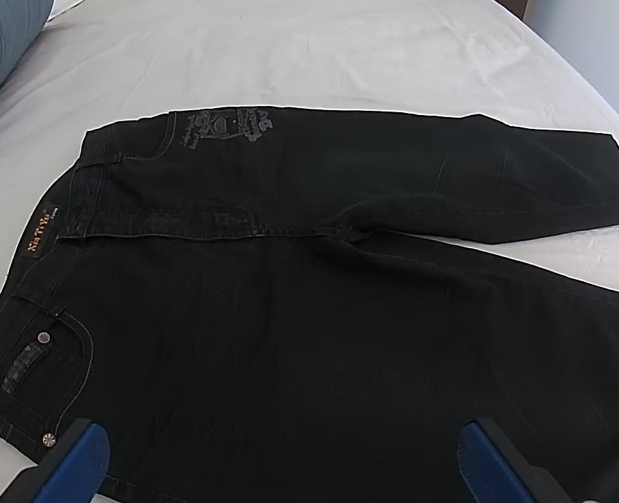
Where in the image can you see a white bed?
(317, 23)

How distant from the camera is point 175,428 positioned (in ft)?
0.835

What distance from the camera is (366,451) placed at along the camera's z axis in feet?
0.824

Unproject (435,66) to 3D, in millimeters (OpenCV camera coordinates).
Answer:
(217, -321, 667)

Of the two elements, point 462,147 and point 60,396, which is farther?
point 462,147

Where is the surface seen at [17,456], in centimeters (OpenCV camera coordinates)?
(-21.1, 14.4, 23.0)

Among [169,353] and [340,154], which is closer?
[169,353]

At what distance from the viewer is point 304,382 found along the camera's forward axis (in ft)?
0.928

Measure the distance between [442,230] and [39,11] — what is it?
85.7 cm

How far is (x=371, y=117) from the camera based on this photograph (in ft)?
1.683

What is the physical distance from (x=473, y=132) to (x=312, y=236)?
280 mm

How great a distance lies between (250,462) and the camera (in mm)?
243

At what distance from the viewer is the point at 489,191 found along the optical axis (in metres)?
0.423

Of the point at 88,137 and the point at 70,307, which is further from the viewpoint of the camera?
the point at 88,137

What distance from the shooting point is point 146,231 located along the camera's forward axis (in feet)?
1.195

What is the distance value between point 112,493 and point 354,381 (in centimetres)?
18.1

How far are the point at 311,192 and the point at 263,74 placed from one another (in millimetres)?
291

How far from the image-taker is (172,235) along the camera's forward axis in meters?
0.364
